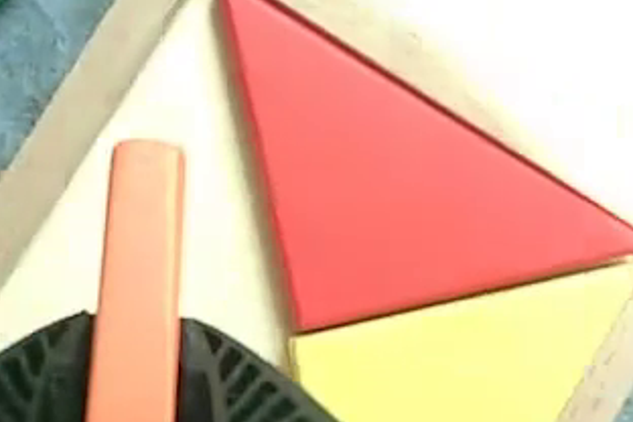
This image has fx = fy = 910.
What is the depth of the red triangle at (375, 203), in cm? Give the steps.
Real size ≈ 4.9 cm
Opposite edges: (297, 329), (437, 106)
Apparent size = sqrt((437 - 297)^2 + (329 - 106)^2) = 263 px
Distance = focal length * real size / apparent size = 910 * 4.9 / 263 = 17.0 cm
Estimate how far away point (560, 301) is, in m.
0.170
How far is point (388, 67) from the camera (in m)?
0.173
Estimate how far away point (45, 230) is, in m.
0.174
